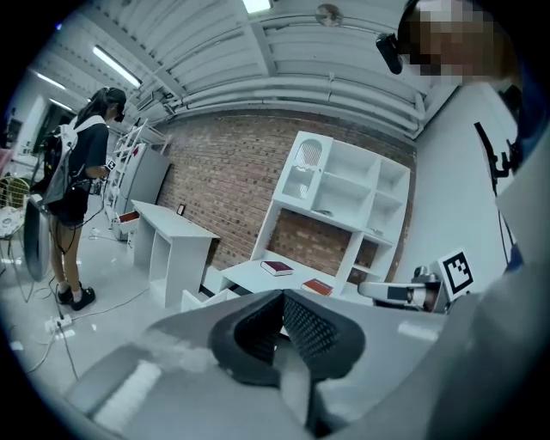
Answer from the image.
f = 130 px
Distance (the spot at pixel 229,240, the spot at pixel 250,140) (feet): 4.1
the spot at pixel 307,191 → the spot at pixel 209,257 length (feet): 4.3
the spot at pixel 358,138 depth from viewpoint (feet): 3.8
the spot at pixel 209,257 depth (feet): 4.6
